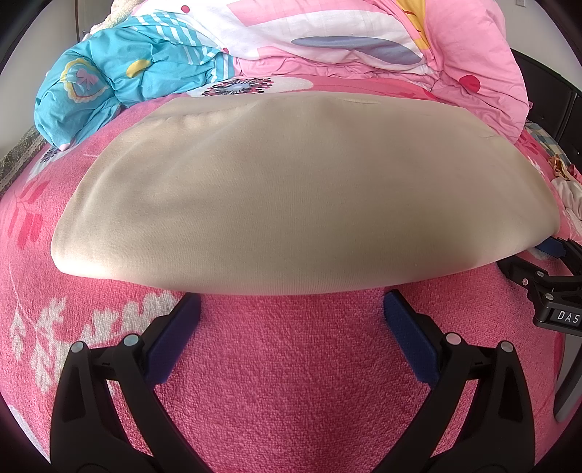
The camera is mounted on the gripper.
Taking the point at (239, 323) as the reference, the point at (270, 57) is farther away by 296 mm.
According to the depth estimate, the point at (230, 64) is 413 mm from the camera.
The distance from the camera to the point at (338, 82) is 394 mm.
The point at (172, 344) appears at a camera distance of 79 mm.
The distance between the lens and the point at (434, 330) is 73 mm.
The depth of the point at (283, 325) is 110 mm.
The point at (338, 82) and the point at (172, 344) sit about 513 mm from each other.
